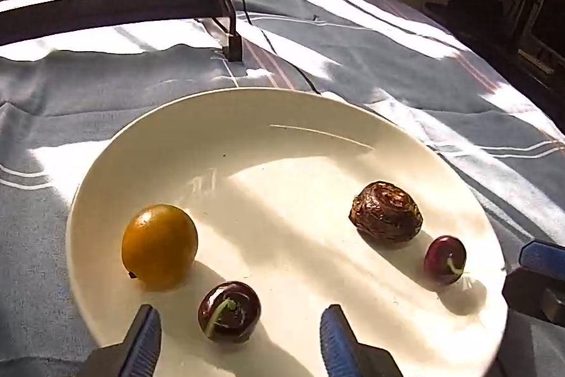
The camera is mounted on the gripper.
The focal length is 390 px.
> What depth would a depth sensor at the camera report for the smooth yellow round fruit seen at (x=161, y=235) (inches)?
7.2 inches.
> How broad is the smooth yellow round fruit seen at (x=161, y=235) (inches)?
1.4 inches.
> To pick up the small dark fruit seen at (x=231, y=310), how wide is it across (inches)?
1.1 inches.
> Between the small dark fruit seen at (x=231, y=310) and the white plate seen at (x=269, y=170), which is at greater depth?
The white plate.
